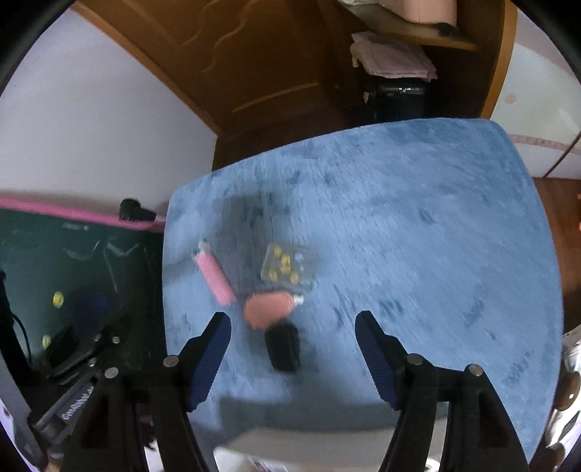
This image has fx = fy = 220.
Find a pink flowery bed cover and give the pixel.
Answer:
I can't answer that: there isn't a pink flowery bed cover in the photo.
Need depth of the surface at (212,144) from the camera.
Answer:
1180 millimetres
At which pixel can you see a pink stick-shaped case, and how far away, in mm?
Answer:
(214,278), 293 millimetres
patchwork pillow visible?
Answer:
No
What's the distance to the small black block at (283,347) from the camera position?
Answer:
242 millimetres
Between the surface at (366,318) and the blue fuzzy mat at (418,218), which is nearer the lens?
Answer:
The surface at (366,318)
